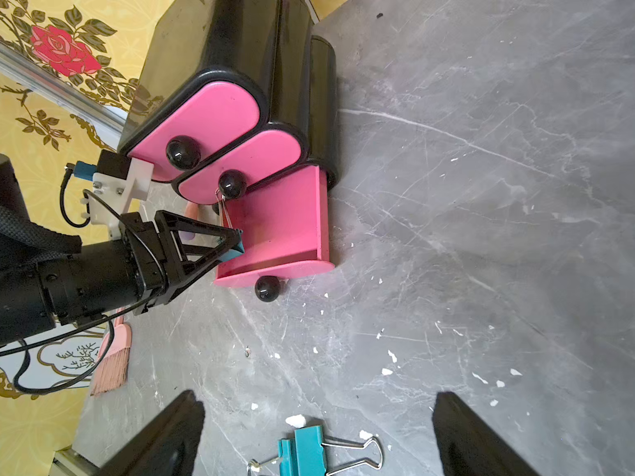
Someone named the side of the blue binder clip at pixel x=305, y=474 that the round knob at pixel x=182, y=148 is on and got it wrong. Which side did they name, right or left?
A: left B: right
B
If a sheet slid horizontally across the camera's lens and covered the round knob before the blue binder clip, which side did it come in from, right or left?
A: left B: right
A
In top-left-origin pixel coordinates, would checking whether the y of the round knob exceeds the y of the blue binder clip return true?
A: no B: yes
A
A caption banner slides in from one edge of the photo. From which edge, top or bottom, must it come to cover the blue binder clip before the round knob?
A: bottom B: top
A
